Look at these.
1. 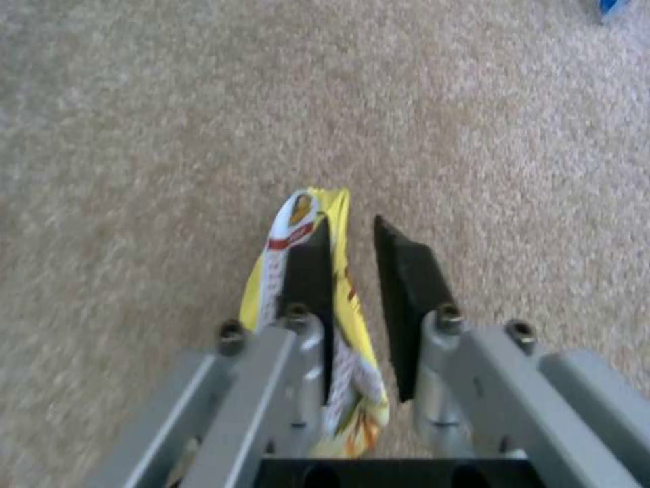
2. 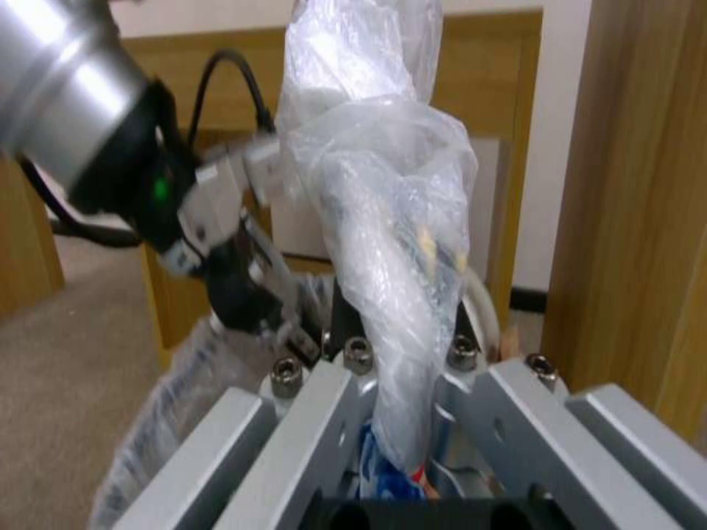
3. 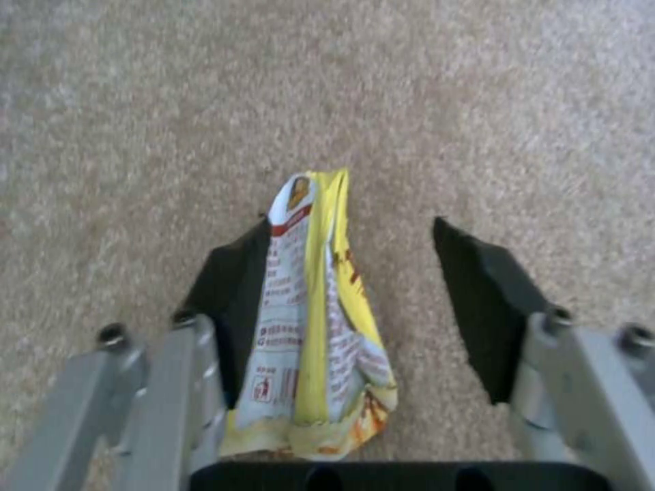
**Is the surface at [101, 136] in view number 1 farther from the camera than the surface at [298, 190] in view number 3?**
yes

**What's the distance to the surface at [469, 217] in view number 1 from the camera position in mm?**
188 mm

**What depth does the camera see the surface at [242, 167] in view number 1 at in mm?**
189 mm

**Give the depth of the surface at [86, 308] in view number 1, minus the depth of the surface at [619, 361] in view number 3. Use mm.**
90 mm

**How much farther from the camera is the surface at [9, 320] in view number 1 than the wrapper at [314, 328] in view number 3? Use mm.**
22 mm

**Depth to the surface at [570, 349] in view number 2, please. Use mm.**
459 mm

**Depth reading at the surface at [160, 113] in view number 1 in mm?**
198 mm

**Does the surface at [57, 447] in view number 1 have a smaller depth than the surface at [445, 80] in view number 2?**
yes

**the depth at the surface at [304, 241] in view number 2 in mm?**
1054 mm

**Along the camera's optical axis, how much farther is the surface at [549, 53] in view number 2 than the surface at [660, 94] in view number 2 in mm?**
514 mm

